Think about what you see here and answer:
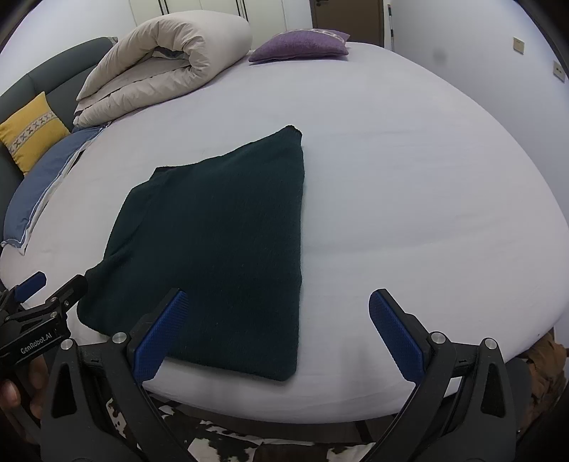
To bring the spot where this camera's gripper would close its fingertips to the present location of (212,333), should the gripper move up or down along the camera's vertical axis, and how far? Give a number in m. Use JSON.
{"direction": "down", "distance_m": 0.042}

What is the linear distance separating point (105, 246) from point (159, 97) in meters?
0.67

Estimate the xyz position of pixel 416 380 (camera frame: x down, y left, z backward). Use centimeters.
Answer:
(5.6, -5.2, -5.6)

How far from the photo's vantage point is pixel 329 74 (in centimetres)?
52.5

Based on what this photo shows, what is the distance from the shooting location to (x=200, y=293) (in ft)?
0.54

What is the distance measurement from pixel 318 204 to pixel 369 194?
0.201ft

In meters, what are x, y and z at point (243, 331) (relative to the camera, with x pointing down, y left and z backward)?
(0.074, 0.025, -0.148)

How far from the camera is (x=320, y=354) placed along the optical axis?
146 millimetres

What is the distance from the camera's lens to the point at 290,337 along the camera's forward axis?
14.6 centimetres

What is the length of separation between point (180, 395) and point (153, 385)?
0.03 meters

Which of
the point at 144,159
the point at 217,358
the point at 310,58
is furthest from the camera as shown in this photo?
the point at 310,58

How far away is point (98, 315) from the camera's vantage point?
0.16 meters

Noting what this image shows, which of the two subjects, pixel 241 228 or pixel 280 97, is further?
pixel 280 97

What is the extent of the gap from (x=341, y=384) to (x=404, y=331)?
3.66 inches

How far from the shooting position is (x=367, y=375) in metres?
0.13

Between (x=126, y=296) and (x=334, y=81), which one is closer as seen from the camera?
(x=126, y=296)

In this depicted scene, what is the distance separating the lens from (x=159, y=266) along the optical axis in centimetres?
18.4

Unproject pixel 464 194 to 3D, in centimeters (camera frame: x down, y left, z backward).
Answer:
(-4.7, -24.5, -20.8)

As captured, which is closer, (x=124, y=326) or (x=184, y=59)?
(x=124, y=326)

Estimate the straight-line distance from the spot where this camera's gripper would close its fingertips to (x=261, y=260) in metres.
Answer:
0.05

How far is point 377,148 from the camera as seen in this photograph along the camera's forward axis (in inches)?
11.04

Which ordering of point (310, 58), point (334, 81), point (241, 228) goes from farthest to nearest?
point (310, 58) > point (334, 81) > point (241, 228)

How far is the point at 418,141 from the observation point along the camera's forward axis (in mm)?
281

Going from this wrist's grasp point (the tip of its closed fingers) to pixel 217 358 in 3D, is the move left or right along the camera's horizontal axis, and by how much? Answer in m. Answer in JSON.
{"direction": "left", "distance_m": 0.047}

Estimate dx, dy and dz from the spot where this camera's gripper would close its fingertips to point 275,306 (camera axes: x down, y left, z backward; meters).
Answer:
(0.020, 0.002, -0.027)

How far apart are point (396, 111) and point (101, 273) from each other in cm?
55.1

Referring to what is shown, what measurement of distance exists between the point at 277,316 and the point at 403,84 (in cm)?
65.2
